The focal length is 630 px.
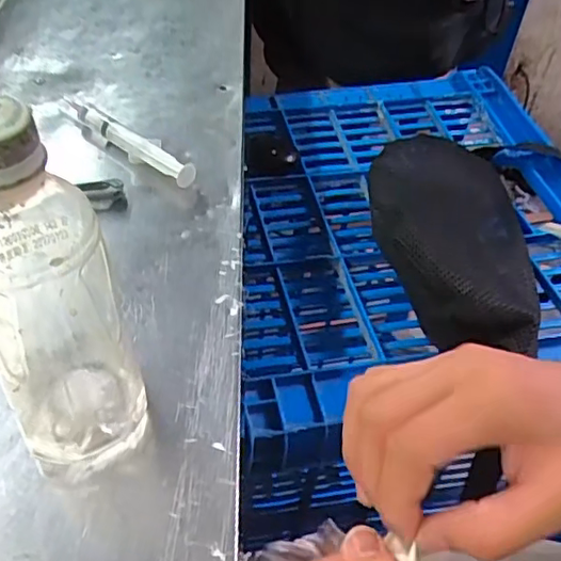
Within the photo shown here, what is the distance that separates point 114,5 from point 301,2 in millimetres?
234

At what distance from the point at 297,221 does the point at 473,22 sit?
0.397 metres

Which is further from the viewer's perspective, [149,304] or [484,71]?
[484,71]

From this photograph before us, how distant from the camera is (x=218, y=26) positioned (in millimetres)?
628

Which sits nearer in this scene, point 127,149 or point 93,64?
point 127,149

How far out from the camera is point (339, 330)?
51.3 centimetres

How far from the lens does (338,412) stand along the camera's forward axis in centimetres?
46.0

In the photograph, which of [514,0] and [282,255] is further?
[514,0]

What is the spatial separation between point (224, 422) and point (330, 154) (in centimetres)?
42.4

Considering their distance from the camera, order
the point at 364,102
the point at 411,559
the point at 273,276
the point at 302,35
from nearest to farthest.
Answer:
the point at 411,559
the point at 273,276
the point at 364,102
the point at 302,35

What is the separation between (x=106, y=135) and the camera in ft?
1.606

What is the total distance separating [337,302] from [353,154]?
0.212 m

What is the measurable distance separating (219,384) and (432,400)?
12.1 cm

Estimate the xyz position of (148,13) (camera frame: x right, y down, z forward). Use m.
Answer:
(-0.137, -0.276, 0.658)

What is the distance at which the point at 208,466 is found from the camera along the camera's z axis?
0.303 meters

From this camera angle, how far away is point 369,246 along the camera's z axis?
0.578m

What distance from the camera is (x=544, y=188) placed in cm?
66.9

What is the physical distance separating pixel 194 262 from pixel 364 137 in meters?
0.363

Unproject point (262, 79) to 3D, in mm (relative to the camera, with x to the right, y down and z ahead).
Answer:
(-41, -460, 1460)

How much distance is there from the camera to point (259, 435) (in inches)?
17.35

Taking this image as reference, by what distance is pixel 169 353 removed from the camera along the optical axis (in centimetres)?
35.1

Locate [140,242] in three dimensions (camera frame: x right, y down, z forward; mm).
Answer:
(-93, -25, 414)

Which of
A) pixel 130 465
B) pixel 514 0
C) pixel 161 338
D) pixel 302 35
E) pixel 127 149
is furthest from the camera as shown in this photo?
pixel 514 0
